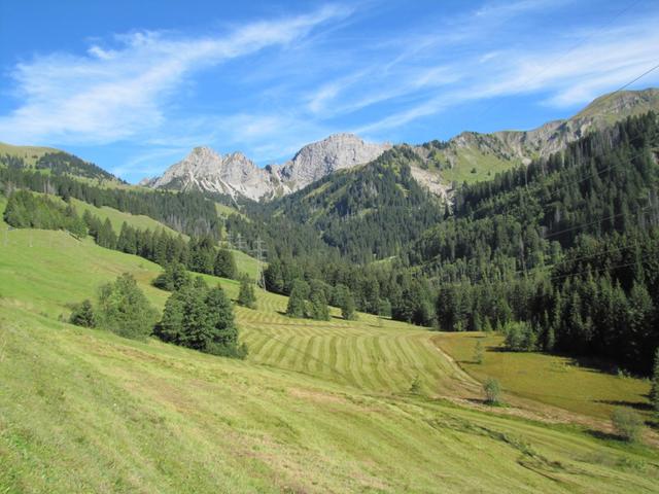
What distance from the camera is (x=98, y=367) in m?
29.3

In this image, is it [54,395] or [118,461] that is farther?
[54,395]

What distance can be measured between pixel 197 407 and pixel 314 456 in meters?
7.93

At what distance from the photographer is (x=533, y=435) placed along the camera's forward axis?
4778 cm

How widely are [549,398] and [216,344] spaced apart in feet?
178

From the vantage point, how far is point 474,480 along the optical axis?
29.4 metres

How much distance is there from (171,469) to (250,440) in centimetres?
878

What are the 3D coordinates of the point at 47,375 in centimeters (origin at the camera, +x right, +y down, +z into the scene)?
(-1312, 597, 2123)

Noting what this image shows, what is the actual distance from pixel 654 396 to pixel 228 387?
59.8m

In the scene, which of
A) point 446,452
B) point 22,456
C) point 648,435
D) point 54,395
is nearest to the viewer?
point 22,456

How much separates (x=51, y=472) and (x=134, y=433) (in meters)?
7.63

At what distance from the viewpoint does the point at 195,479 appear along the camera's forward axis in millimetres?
16516

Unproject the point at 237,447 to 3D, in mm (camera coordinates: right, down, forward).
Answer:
(-4660, 10126, 23047)

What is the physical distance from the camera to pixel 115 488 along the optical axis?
12.7 meters

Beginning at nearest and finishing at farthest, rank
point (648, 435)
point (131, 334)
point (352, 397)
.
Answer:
point (352, 397)
point (648, 435)
point (131, 334)

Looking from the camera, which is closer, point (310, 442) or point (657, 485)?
point (310, 442)

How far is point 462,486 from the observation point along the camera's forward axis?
2719 cm

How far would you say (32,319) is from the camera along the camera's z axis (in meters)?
38.4

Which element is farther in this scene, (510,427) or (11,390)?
(510,427)

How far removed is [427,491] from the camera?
24.5 meters

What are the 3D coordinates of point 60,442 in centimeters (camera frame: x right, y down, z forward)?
(-828, 600, 1402)

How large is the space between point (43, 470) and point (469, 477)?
26.5 m

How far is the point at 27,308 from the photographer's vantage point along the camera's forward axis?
5625 cm
